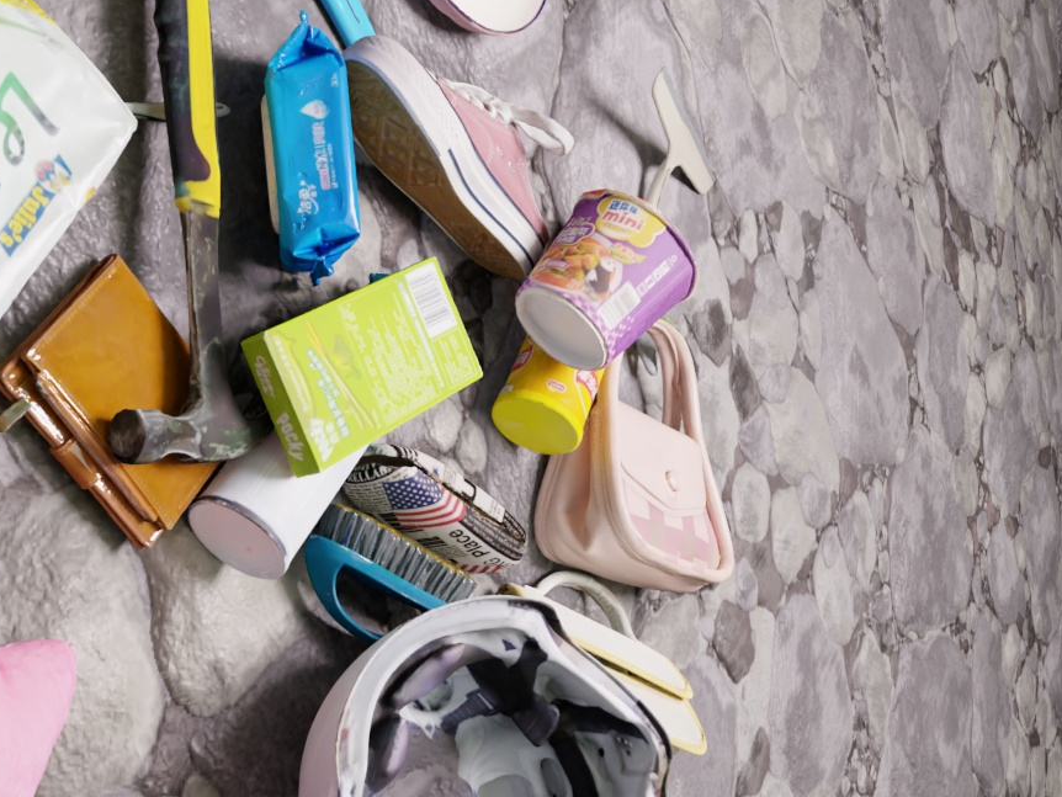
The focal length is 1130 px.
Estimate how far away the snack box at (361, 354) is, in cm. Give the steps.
Opposite edges: (268, 413), (464, 325)
Real size ≈ 12.8 cm
Size in the image = √((464 - 268)² + (413 - 325)²) = 215 px
Depth = focal length · real size / size in the image = 1130 · 12.8 / 215 = 67.3 cm
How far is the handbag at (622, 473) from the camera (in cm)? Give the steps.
Opposite edges: (659, 320), (657, 590)
Real size ≈ 23.0 cm
Size in the image = √((659 - 657)² + (590 - 320)²) = 270 px
Depth = focal length · real size / size in the image = 1130 · 23.0 / 270 = 96.3 cm
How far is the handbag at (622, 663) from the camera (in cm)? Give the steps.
Opposite edges: (513, 583), (705, 753)
Real size ≈ 19.4 cm
Size in the image = √((705 - 513)² + (753 - 583)²) = 256 px
Depth = focal length · real size / size in the image = 1130 · 19.4 / 256 = 85.6 cm
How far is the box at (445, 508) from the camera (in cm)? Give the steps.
Opposite edges: (358, 461), (523, 557)
Real size ≈ 13.2 cm
Size in the image = √((523 - 358)² + (557 - 461)²) = 191 px
Depth = focal length · real size / size in the image = 1130 · 13.2 / 191 = 78.1 cm
